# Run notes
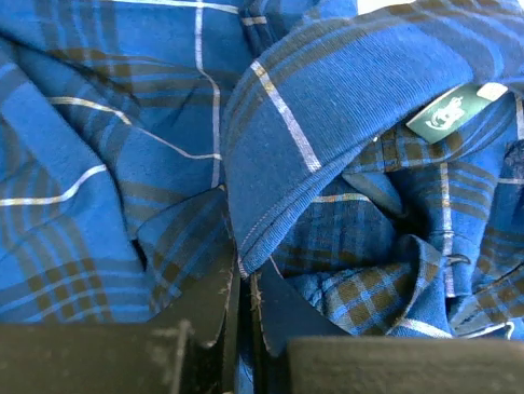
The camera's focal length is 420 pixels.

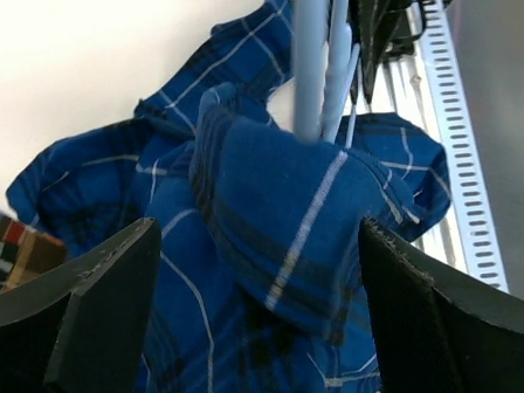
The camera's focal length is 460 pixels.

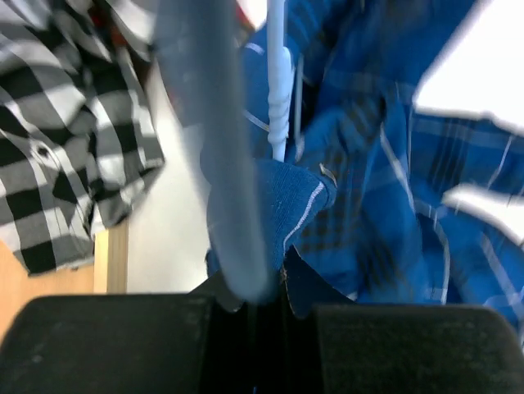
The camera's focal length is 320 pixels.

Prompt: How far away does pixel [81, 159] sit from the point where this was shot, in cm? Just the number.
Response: 42.8

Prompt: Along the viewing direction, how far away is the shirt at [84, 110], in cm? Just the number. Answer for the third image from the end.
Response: 20.3

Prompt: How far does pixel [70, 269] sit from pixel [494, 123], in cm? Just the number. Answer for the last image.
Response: 58.1

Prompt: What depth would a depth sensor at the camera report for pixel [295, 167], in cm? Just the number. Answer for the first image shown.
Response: 11.3

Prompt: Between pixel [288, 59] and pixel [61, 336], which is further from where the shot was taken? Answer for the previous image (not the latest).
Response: pixel [288, 59]

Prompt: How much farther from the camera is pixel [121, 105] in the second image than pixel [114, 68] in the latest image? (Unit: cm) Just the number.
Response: 11.2

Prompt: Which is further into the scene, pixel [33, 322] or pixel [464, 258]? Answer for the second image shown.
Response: pixel [464, 258]

